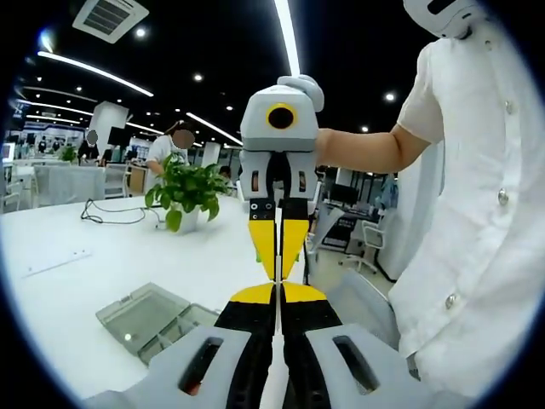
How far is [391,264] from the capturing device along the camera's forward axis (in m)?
2.11

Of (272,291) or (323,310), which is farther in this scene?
(272,291)

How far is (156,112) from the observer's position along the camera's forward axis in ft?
13.02

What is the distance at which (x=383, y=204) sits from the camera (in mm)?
2503

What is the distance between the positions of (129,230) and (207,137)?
17.545 ft

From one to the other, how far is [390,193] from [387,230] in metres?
0.58

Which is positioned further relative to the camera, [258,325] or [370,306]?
[370,306]

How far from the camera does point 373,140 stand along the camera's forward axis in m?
0.29

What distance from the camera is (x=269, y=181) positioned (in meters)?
0.17

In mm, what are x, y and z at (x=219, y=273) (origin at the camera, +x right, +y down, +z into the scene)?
(-160, 196, 458)

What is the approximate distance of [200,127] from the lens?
15.627ft

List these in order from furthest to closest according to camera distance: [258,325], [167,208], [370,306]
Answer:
[167,208] → [370,306] → [258,325]

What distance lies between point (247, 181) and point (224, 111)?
5027mm

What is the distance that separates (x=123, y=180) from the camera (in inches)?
81.89

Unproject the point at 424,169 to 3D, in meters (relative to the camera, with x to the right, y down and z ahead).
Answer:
(1.971, -0.451, 1.758)

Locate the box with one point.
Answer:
(140, 316)

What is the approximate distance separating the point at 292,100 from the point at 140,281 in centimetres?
46.1

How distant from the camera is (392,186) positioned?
7.853 ft
